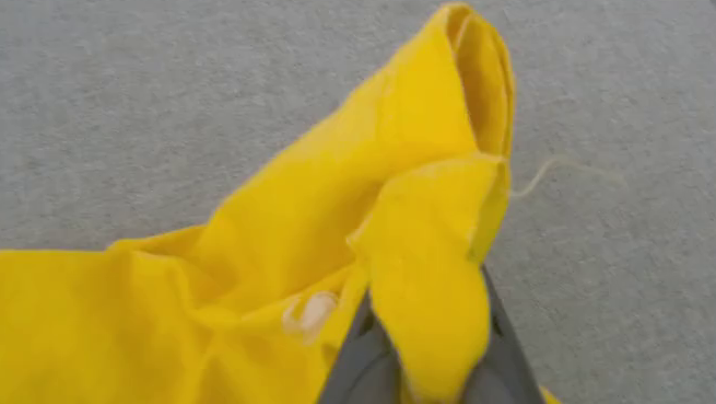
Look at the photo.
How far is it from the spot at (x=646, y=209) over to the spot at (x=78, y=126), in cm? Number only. 20.0
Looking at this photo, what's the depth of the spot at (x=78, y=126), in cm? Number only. 19.8
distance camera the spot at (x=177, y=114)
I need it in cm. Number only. 19.8
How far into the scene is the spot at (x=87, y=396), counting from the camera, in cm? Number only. 15.0
